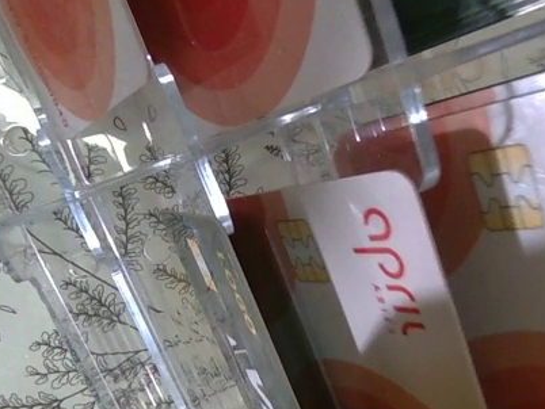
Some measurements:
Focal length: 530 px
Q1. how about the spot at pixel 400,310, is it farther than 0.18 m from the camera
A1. no

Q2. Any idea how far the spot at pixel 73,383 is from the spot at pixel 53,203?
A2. roughly 0.053 m

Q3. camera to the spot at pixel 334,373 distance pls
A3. roughly 0.091 m

